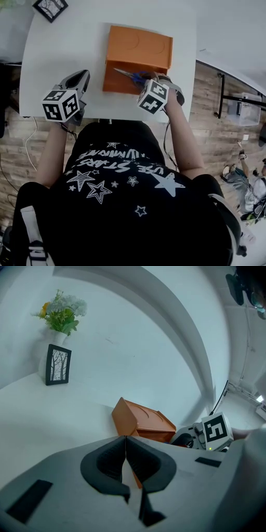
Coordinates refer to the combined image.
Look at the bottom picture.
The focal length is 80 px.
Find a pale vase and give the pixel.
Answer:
(58, 339)

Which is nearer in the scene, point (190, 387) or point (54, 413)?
point (54, 413)

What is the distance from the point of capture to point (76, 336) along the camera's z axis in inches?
12.27

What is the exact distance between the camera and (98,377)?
0.482m

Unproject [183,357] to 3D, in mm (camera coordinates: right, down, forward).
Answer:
(576, -466, 752)

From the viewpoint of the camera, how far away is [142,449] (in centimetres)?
7.1

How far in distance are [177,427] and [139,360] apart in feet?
5.652

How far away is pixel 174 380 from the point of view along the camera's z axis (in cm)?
84.7

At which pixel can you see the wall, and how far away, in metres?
(130, 333), 0.441 metres

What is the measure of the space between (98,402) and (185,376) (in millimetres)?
1051

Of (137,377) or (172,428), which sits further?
(137,377)

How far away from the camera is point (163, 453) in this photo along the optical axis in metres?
0.059

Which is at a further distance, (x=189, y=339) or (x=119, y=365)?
(x=189, y=339)

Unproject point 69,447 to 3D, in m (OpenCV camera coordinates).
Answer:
(-0.143, 0.113, 0.127)

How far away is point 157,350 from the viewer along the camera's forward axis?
585 mm

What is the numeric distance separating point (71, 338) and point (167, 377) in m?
0.858

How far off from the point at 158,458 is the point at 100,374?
532mm

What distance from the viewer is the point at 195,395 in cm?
129.7

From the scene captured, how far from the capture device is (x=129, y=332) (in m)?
0.438
